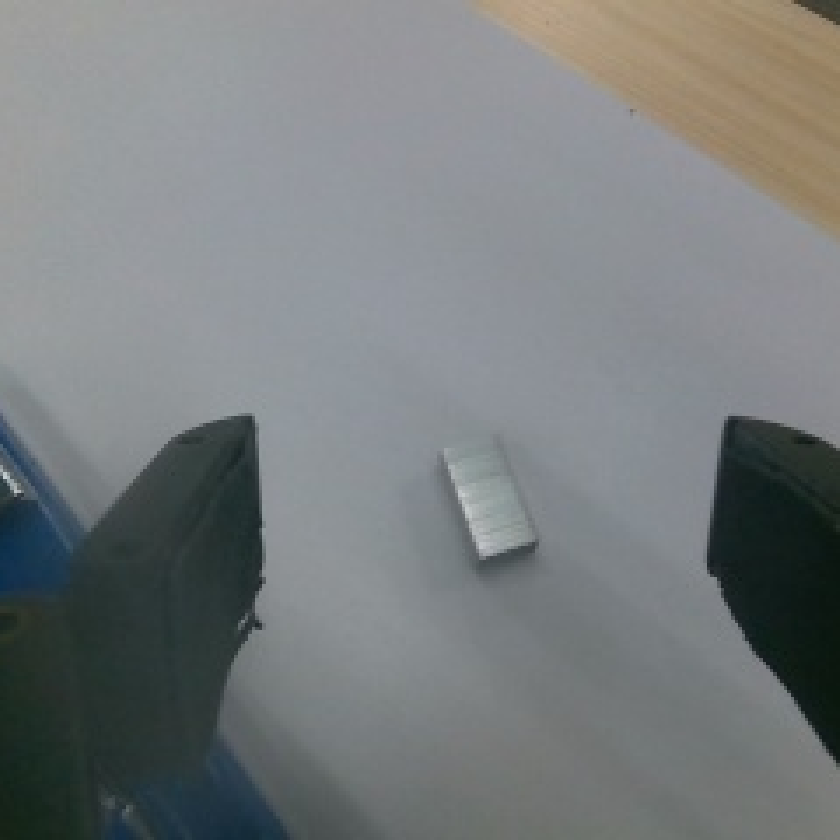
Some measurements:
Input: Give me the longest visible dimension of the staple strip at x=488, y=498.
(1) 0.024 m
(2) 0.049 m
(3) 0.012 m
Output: 1
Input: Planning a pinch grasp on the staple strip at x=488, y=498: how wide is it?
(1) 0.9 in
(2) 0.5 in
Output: 2
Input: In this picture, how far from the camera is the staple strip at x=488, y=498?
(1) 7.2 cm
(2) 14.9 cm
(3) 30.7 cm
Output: 2
